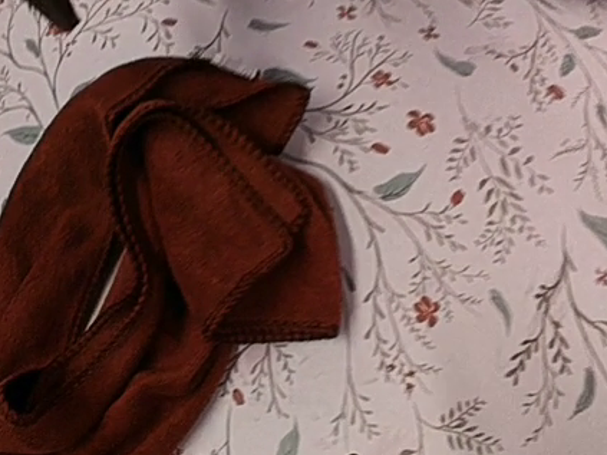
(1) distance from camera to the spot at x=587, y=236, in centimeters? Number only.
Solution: 23.7
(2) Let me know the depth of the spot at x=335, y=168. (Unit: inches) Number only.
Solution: 10.2
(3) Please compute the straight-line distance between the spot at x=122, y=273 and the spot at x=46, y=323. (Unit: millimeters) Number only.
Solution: 49
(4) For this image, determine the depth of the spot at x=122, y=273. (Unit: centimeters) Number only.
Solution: 23.0
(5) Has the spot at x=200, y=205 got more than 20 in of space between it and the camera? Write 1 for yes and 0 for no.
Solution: 0
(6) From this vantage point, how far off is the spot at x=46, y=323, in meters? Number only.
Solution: 0.222
